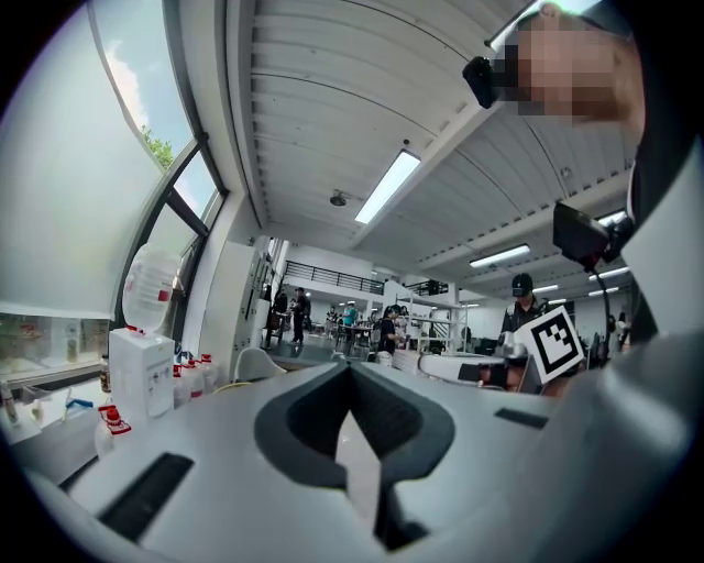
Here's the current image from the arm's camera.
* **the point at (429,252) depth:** 347 cm
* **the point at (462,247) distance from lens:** 290 cm
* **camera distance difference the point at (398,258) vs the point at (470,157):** 268 cm
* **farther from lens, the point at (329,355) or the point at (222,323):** the point at (329,355)
